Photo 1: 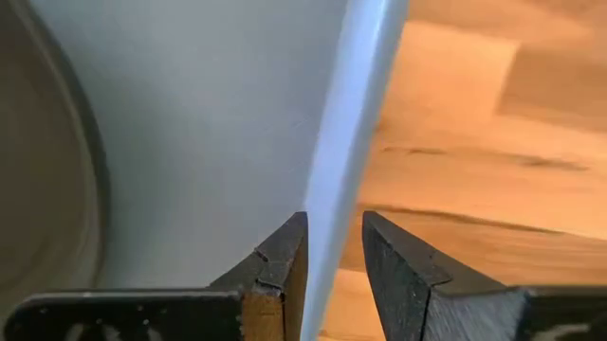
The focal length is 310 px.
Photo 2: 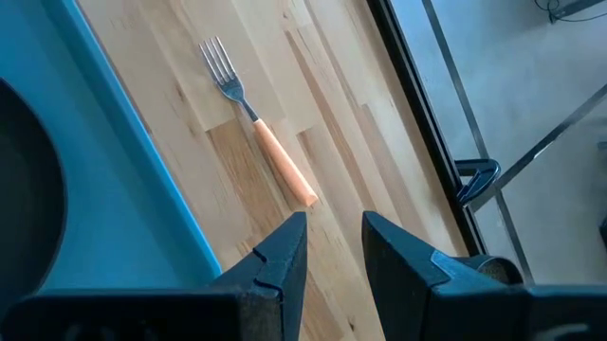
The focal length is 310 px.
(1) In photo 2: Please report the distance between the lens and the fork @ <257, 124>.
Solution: around 33.5 centimeters
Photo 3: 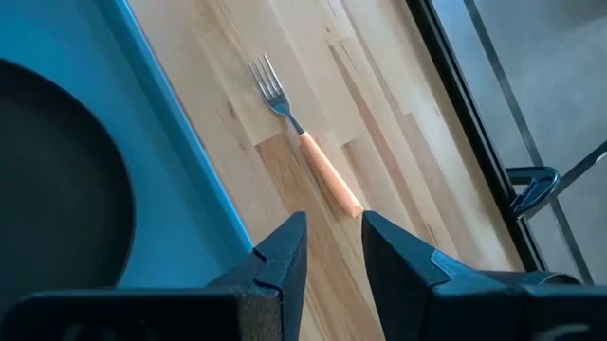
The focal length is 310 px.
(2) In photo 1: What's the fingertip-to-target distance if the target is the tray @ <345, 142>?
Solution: around 5.3 centimeters
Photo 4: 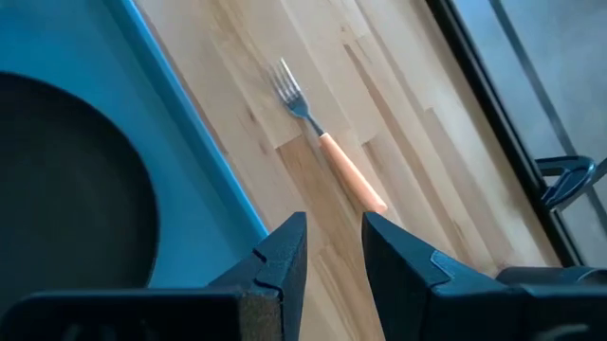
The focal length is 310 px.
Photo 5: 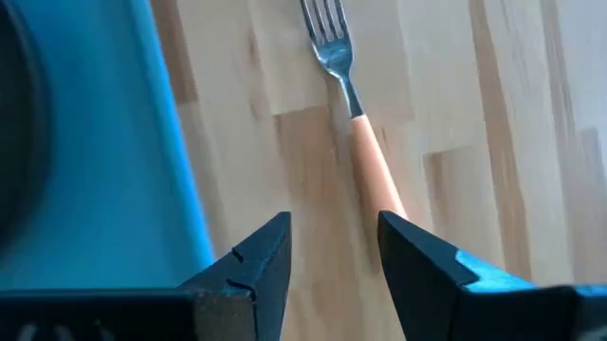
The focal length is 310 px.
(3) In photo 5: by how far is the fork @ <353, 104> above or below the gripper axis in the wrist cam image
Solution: 2.7 centimeters up
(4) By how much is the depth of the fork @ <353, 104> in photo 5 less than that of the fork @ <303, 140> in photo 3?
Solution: 15.0 centimeters
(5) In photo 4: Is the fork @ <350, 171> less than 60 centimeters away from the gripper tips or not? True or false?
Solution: true
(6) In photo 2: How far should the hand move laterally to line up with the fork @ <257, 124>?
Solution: 6.7 centimeters left
